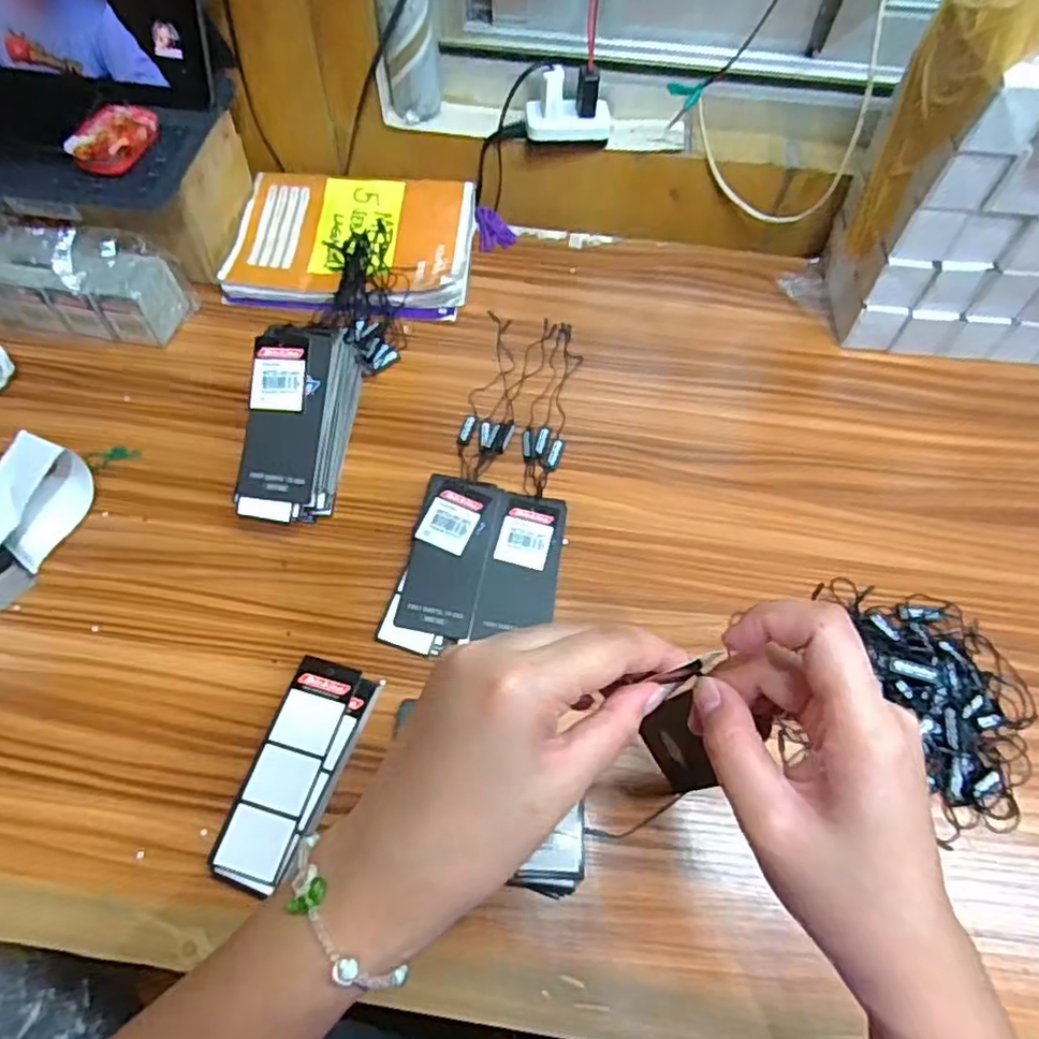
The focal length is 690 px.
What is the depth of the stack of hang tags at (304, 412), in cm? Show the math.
Opposite edges: (312, 325), (286, 523)
Real size ≈ 13.7 cm
Size in the image = √((312 − 286)² + (523 − 325)²) = 200 px
Depth = focal length × real size ÷ size in the image = 690 × 13.7 ÷ 200 = 47.3 cm
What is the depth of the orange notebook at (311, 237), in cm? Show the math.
Opposite edges: (235, 237), (471, 256)
Real size ≈ 21.1 cm
Size in the image = √((471 − 235)² + (256 − 237)²) = 237 px
Depth = focal length × real size ÷ size in the image = 690 × 21.1 ÷ 237 = 61.4 cm
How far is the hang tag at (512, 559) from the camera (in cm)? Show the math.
Opposite edges: (522, 494), (501, 632)
Real size ≈ 9.4 cm
Size in the image = √((522 − 501)² + (632 − 494)²) = 140 px
Depth = focal length × real size ÷ size in the image = 690 × 9.4 ÷ 140 = 46.3 cm
